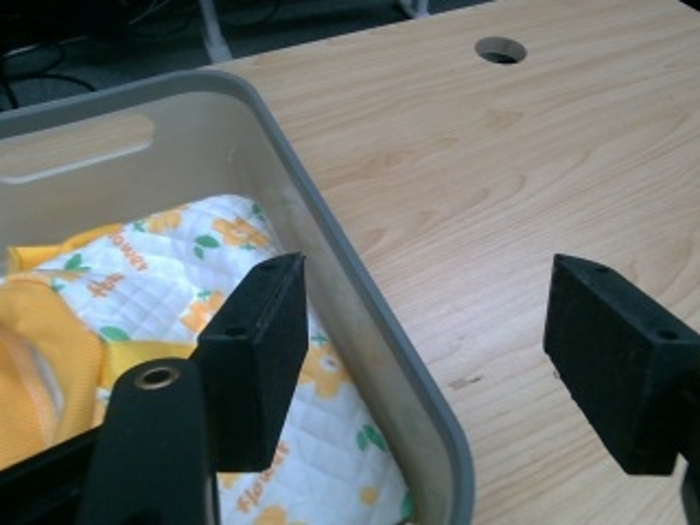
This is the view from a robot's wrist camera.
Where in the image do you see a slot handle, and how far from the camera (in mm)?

column 66, row 147, 264 millimetres

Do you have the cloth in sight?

Yes.

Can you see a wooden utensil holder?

No.

